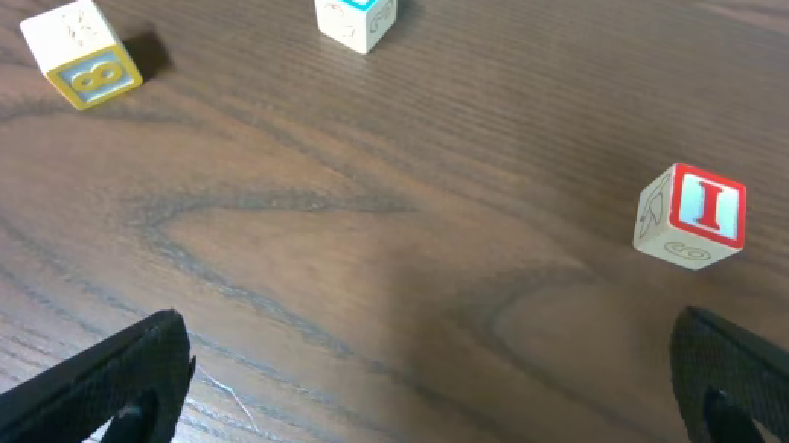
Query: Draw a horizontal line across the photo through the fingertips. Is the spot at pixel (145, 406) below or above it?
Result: The spot at pixel (145, 406) appears below the fingertips in the photo.
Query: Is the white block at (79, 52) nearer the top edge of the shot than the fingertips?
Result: Yes.
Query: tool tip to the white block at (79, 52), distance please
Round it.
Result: The fingertips are 19 cm from the white block at (79, 52).
